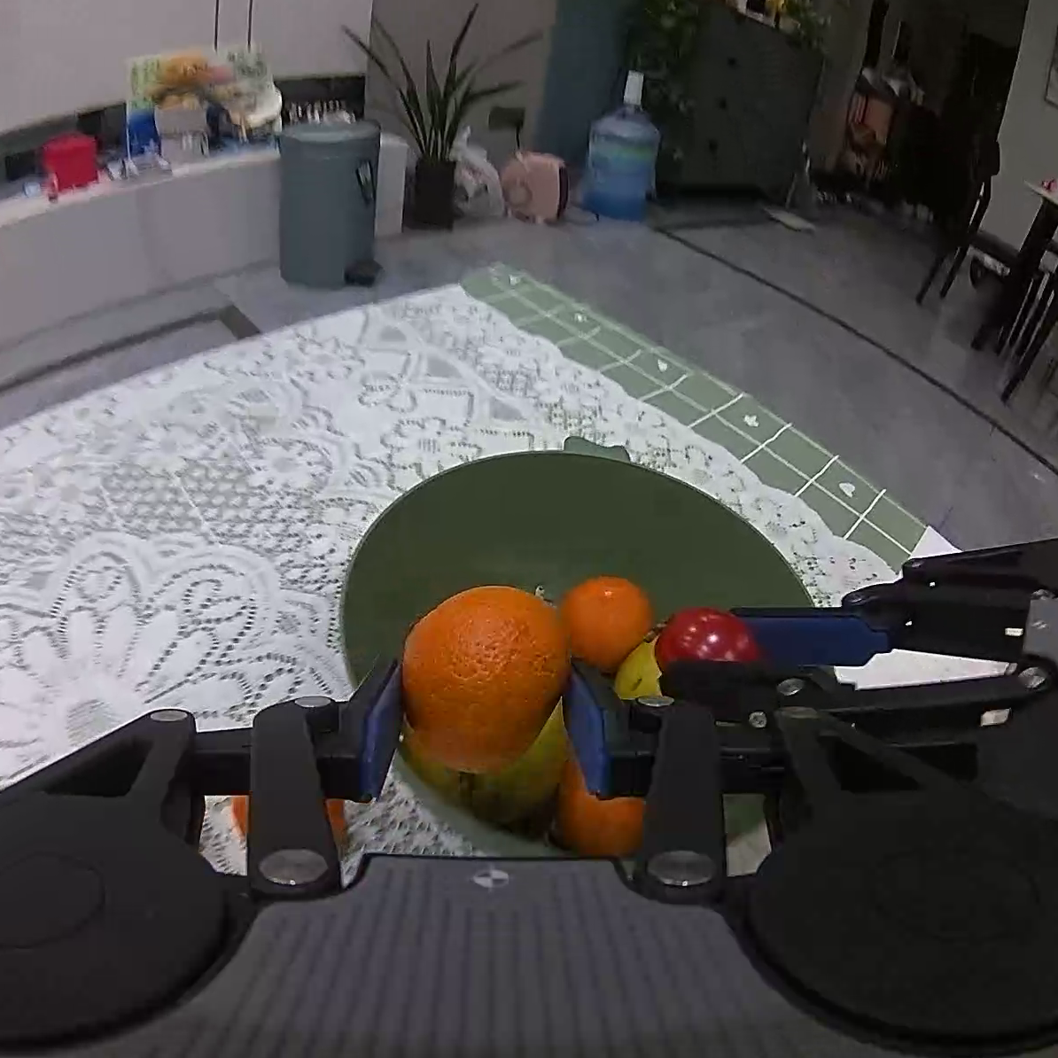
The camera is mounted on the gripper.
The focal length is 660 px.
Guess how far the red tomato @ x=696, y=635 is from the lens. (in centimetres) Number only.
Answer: 18.7
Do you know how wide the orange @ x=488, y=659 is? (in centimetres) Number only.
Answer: 3.5
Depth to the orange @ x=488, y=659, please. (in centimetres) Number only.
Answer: 13.3
